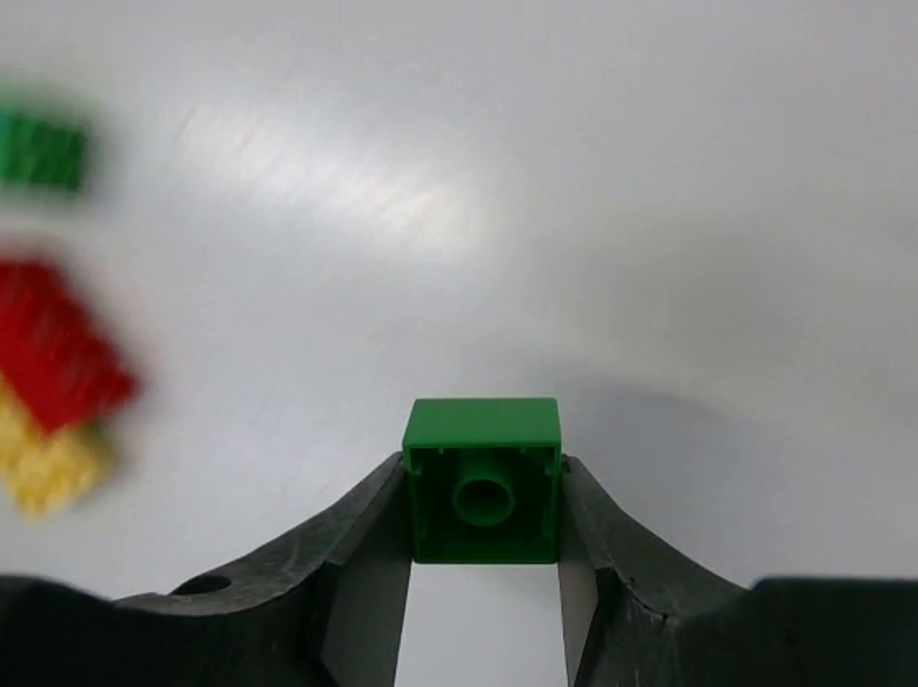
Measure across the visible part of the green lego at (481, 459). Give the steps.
True size ~ 3.5 cm
Edge pixels: (481, 399), (481, 563)
Size in the image = 563 - 399 = 164 px
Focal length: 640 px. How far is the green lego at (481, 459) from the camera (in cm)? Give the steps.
Depth = focal length * true size / size in the image = 640 * 3.5 / 164 = 13.7 cm
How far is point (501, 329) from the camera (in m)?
0.216
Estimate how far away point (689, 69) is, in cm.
19.6
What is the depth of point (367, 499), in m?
0.111
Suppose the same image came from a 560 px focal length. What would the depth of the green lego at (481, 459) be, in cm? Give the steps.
Depth = focal length * true size / size in the image = 560 * 3.5 / 164 = 12.0 cm
